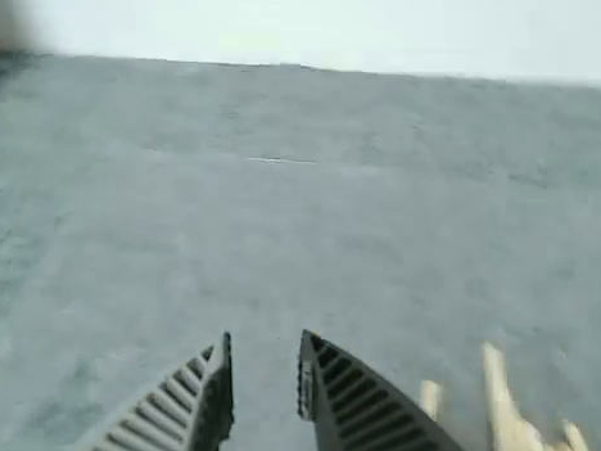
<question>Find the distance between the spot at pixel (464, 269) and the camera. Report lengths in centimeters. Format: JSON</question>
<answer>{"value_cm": 28.3}</answer>
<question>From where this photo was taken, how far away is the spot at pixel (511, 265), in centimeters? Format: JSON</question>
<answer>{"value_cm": 28.5}</answer>
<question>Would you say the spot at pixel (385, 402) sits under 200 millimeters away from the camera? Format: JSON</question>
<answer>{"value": true}</answer>
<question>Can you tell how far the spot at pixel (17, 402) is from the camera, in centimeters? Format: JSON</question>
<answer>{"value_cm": 23.0}</answer>
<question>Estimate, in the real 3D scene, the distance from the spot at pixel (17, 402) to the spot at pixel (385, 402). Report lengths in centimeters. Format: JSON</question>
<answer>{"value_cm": 18.7}</answer>
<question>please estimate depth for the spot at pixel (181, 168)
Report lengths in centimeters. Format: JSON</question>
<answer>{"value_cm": 34.0}</answer>
